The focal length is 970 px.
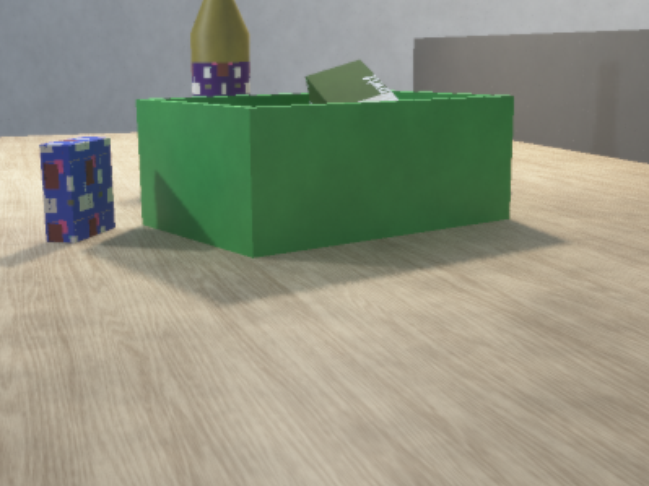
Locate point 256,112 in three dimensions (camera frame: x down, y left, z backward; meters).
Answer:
(-0.102, 0.054, -0.768)

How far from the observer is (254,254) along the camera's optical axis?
0.79 m

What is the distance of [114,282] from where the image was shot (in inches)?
27.85

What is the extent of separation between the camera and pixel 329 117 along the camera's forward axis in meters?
0.81

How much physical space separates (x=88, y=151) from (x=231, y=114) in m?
0.16

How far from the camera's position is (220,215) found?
820mm

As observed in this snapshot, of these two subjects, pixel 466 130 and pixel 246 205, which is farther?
pixel 466 130

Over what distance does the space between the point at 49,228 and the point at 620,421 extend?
57.3cm

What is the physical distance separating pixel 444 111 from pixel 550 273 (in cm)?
22.5

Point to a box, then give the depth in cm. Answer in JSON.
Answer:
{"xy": [77, 189], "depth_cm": 85.3}

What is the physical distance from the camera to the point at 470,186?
92.2 cm

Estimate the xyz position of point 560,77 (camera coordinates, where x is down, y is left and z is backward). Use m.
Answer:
(-0.276, -0.393, -1.629)

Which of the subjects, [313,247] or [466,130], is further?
[466,130]

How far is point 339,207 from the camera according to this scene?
2.727ft

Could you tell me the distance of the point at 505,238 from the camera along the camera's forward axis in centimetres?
86.3

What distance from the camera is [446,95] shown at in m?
1.00

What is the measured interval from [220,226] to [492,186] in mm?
279
